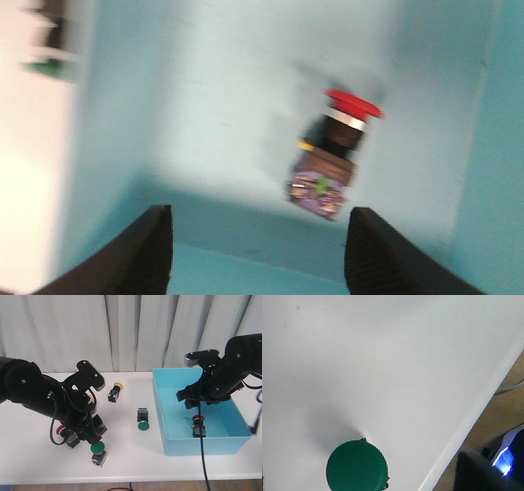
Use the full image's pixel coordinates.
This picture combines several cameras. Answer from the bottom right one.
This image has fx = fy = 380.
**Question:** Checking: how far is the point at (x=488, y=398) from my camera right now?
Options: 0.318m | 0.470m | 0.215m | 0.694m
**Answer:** 0.318m

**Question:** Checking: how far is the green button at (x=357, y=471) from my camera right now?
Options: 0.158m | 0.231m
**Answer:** 0.231m

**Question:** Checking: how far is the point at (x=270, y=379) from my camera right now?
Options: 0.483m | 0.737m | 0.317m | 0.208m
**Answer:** 0.317m

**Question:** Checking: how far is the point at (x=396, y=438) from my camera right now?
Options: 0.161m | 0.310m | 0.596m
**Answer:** 0.310m

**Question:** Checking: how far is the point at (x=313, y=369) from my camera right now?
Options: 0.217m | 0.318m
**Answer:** 0.318m

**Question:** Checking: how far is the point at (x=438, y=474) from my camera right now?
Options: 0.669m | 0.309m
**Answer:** 0.309m

